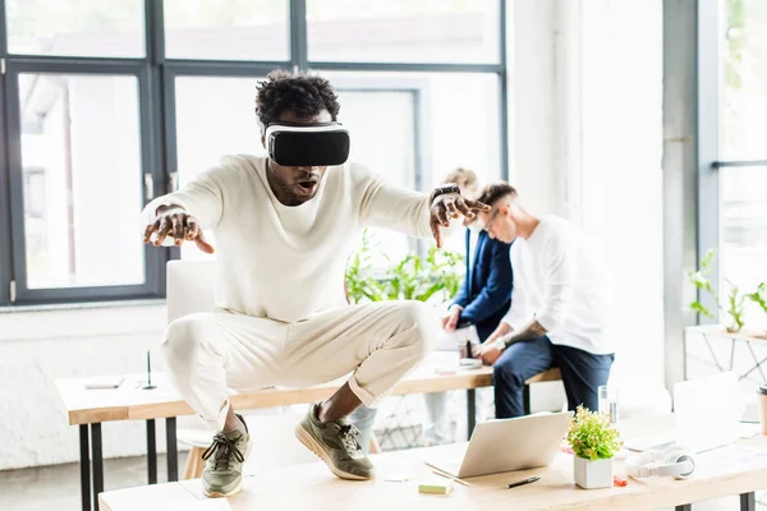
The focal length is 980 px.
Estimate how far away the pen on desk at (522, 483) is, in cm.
263.1
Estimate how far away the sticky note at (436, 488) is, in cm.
255.7
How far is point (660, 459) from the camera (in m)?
2.65
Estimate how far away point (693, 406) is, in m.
2.90
